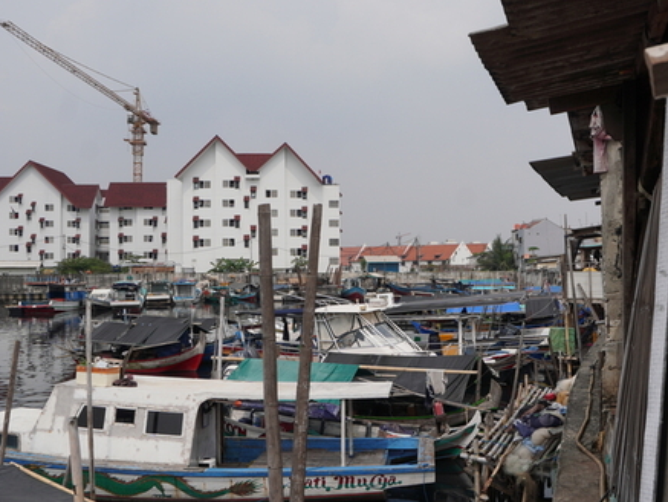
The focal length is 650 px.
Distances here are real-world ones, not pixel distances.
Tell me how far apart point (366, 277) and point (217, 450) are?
46.4m

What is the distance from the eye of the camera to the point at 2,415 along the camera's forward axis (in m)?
12.1

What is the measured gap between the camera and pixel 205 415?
10936 millimetres

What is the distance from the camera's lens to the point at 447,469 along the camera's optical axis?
42.2 ft

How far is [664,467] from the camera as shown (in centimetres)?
220

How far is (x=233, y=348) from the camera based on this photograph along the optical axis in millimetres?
24461

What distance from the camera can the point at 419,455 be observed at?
11093mm

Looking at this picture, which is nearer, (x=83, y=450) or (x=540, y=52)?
(x=540, y=52)

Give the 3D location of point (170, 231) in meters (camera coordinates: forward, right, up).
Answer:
(61.72, -14.95, 1.75)

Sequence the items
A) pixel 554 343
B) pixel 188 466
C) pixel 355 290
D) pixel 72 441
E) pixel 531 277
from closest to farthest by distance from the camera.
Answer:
pixel 72 441
pixel 188 466
pixel 554 343
pixel 355 290
pixel 531 277

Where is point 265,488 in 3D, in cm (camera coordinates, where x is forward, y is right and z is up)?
(1065, -110, -384)

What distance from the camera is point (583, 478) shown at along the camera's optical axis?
16.7 feet

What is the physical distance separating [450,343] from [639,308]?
1918 centimetres

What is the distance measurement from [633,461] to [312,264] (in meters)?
3.17

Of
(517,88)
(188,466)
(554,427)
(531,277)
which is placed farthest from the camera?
(531,277)

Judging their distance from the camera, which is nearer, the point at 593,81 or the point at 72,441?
the point at 593,81

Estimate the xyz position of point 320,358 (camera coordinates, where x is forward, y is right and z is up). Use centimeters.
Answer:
(1734, -34, -285)

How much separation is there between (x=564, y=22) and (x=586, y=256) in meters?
16.4

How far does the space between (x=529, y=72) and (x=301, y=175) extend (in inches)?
2240

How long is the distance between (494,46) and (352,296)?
36188 millimetres

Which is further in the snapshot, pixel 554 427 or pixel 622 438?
pixel 554 427

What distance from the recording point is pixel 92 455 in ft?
32.6

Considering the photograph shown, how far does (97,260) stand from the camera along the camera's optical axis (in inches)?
2490
